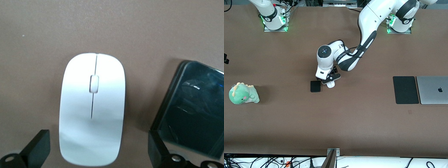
### For alignment with the phone at (201, 114), is a left correction of the hand required?
No

### Give the sideways, vertical and forward/back distances from the fingertips to the mouse at (92, 108). In inches, please.
Left by 0.3 inches, up by 1.0 inches, back by 0.0 inches

### At what distance from the camera does the phone at (201, 114) appear? In inches, please.
6.5 inches

